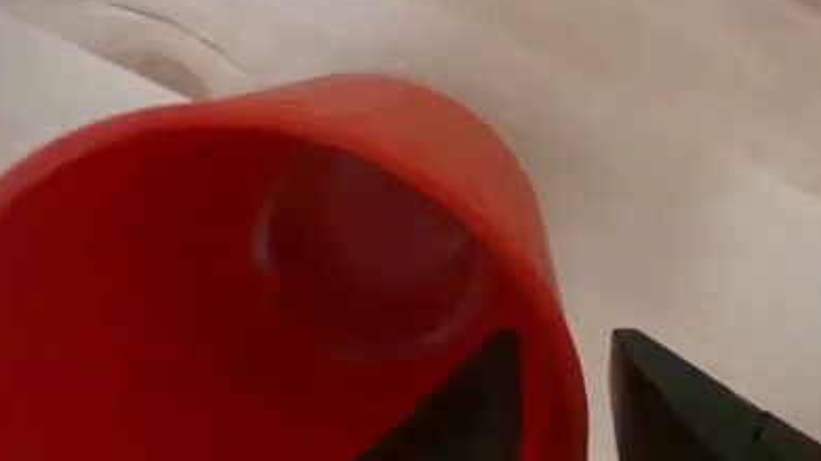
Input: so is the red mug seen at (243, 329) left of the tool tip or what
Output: Yep
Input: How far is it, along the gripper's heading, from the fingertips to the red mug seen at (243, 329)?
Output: 41mm
